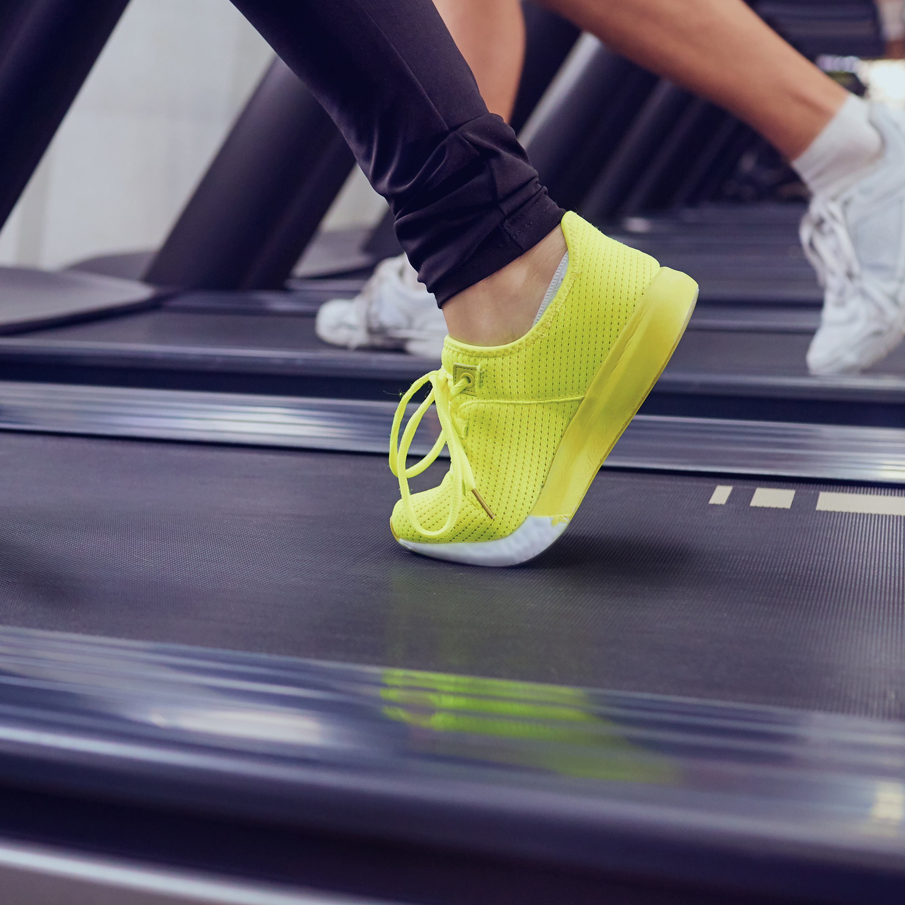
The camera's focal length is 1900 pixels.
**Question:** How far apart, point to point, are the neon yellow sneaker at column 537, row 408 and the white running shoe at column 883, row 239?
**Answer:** Roughly 2 ft.

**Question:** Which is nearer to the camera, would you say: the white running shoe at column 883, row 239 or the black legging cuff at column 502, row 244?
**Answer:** The black legging cuff.

